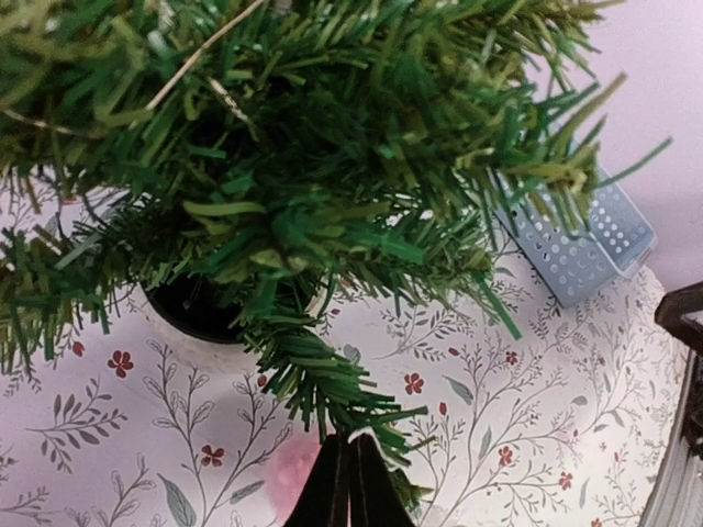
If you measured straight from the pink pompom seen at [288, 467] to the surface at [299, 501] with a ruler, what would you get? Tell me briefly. Looks like 6.1 inches.
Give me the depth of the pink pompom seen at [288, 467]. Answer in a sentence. That's 7.7 inches.
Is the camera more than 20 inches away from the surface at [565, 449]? nope
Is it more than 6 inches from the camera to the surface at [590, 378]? yep
